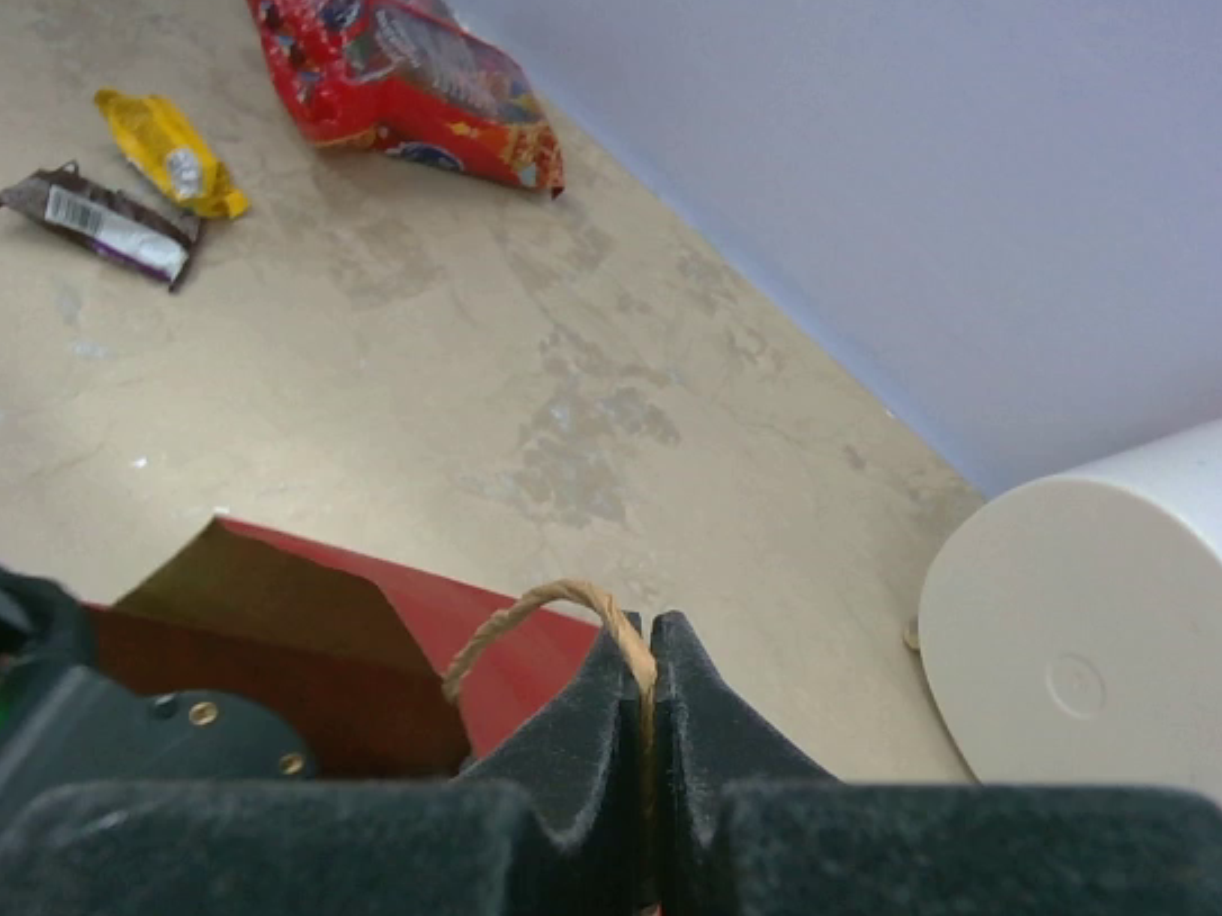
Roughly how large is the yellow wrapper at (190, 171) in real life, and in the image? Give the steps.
True size ≈ 11.8 cm
Edges: (109, 90), (235, 216)
Apparent size = sqrt((235 - 109)^2 + (216 - 90)^2) = 178 px
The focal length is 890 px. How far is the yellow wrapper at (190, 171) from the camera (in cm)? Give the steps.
Distance = focal length * true size / apparent size = 890 * 11.8 / 178 = 59.0 cm
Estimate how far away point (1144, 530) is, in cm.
43.0
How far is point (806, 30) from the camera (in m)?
0.63
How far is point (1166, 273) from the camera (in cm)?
57.0
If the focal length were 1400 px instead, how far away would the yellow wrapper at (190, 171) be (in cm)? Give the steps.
Distance = focal length * true size / apparent size = 1400 * 11.8 / 178 = 92.8 cm
